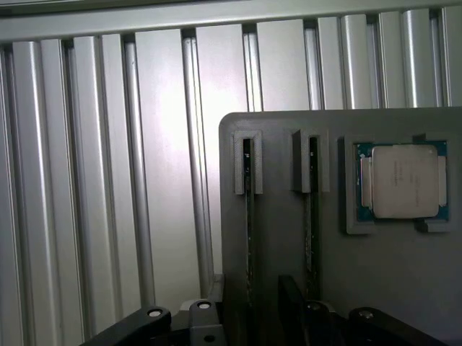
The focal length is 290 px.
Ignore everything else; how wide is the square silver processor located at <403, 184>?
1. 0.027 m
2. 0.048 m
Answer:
2.
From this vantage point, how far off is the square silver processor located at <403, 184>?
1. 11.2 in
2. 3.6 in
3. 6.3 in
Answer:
3.
